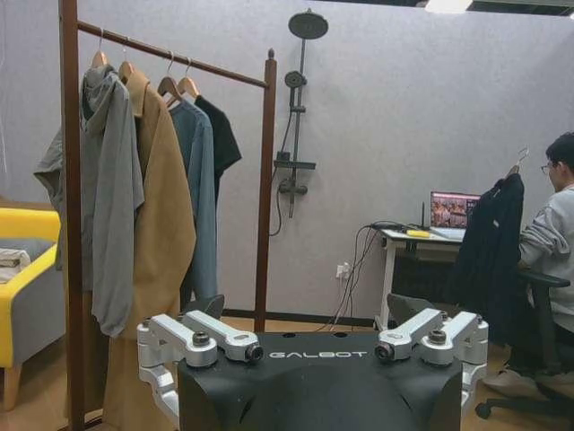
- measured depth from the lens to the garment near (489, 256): 1.52 metres
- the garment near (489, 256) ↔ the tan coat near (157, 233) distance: 1.35 metres
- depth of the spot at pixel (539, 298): 1.35 metres
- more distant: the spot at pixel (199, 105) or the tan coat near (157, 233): the spot at pixel (199, 105)
